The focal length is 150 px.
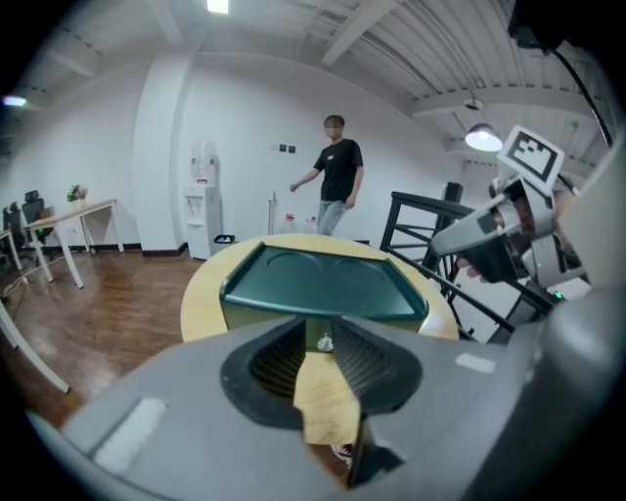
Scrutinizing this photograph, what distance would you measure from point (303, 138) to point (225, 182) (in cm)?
109.0

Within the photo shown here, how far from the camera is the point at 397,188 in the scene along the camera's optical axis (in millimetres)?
2415

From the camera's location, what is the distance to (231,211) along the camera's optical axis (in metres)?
1.64

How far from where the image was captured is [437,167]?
2617mm

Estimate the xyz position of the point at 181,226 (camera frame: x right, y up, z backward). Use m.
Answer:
(-1.567, 0.275, -1.370)

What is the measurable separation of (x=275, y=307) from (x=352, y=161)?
1.39m

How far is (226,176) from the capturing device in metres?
1.46

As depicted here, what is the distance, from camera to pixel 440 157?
8.242 ft

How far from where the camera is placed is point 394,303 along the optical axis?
0.16m

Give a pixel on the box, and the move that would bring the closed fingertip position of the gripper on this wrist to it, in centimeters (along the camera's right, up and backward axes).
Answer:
(323, 283), offset (0.3, 1.1, -7.5)

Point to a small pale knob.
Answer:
[325, 341]

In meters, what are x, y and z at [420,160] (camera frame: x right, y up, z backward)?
(2.136, 1.812, -2.346)

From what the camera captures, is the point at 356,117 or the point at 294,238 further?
the point at 356,117

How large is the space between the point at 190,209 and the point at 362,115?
8.282 ft

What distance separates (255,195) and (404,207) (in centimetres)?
271.8

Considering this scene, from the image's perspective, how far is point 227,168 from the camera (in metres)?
1.42

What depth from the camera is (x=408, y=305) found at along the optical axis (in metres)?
0.16

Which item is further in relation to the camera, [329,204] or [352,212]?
[352,212]

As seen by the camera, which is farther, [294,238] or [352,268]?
[294,238]
